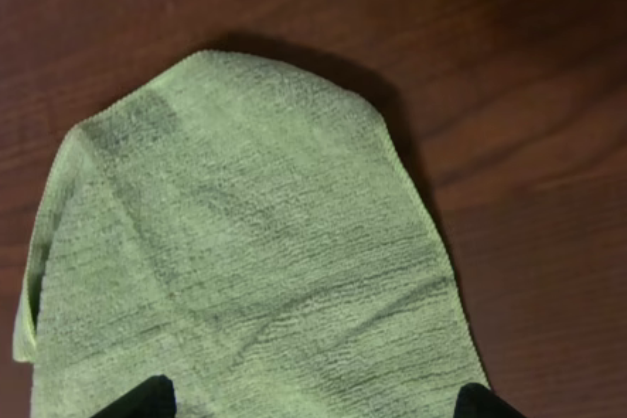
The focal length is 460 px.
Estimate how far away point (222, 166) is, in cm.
24.3
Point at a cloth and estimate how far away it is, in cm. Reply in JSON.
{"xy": [238, 269], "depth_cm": 24.8}
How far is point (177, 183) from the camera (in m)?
0.250
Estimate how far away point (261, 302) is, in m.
0.245
